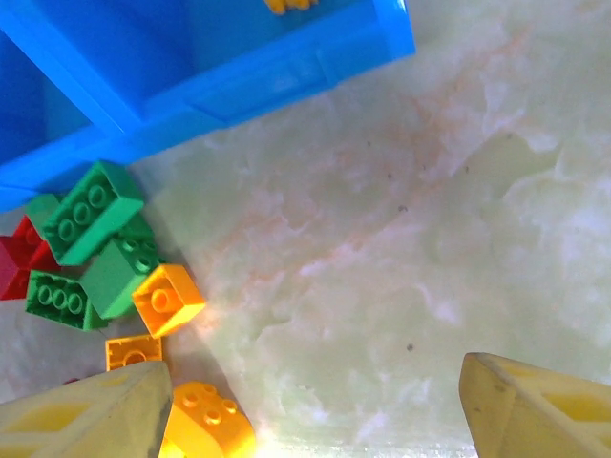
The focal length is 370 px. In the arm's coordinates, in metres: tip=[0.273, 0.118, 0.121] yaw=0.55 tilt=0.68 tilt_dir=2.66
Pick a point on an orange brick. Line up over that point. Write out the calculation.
Orange brick: at (168, 300)
Where the gripper would land: (396, 324)
Gap right in the picture ≈ -0.131 m
Gap up in the picture ≈ 0.014 m
Picture right, in the arm's axes = (cos(yaw), sin(yaw)) = (cos(0.55), sin(0.55)) = (0.853, 0.523)
Picture up, in the arm's axes = (-sin(yaw), cos(yaw)) = (-0.523, 0.853)
Move = gap right * picture right + gap up * picture up = -0.131 * (0.853, 0.523) + 0.014 * (-0.523, 0.853) = (-0.119, -0.057) m
Goal = tip + move = (0.273, 0.118) + (-0.119, -0.057) = (0.154, 0.061) m
Distance to move = sqrt((-0.119)^2 + (-0.057)^2) = 0.132 m
Lined up to begin with (within 0.02 m)? 0.132 >= 0.02, so no
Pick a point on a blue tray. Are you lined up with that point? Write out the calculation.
Blue tray: at (111, 80)
Where the gripper would land: (396, 324)
Gap right in the picture ≈ -0.119 m
Gap up in the picture ≈ 0.125 m
Picture right, in the arm's axes = (cos(yaw), sin(yaw)) = (cos(0.55), sin(0.55)) = (0.853, 0.523)
Picture up, in the arm's axes = (-sin(yaw), cos(yaw)) = (-0.523, 0.853)
Move = gap right * picture right + gap up * picture up = -0.119 * (0.853, 0.523) + 0.125 * (-0.523, 0.853) = (-0.167, 0.044) m
Goal = tip + move = (0.273, 0.118) + (-0.167, 0.044) = (0.106, 0.162) m
Distance to move = sqrt((-0.167)^2 + 0.044^2) = 0.173 m
Lined up (within 0.02 m)? 0.173 >= 0.02, so no
